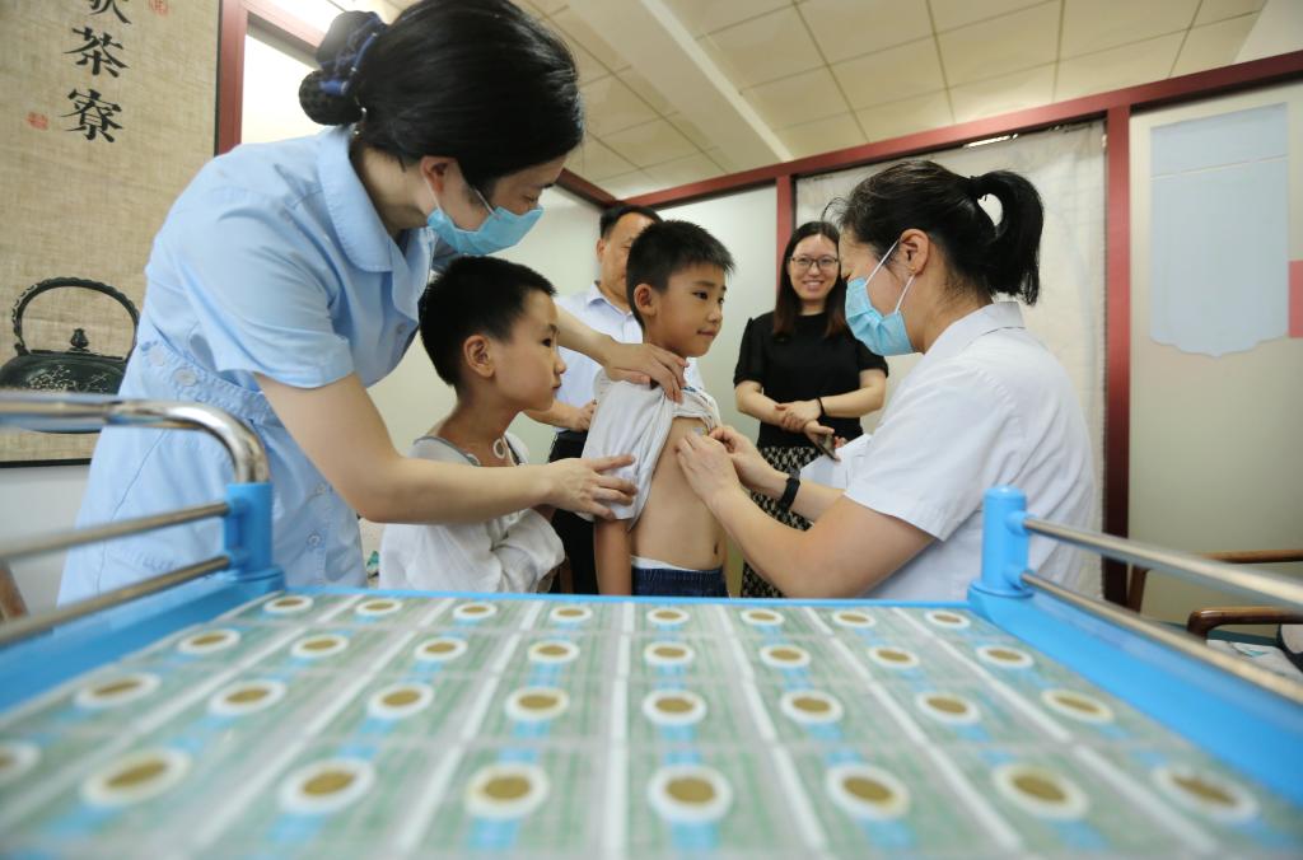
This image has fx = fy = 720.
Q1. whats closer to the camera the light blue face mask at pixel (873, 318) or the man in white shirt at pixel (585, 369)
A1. light blue face mask

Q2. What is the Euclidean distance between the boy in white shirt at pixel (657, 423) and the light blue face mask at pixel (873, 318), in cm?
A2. 35.5

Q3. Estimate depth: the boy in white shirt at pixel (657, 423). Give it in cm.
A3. 111.5

